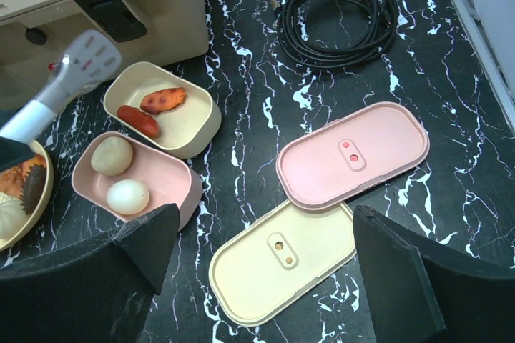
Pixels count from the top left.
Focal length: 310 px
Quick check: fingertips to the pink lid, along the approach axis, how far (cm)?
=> For the fingertips to be even with the pink lid, the arm must advance 19.2 cm.
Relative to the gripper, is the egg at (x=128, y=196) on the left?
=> Yes
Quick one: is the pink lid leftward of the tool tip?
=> No
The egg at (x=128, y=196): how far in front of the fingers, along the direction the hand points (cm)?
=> The remaining forward travel before the fingers are even with the egg at (x=128, y=196) is 15.5 cm.
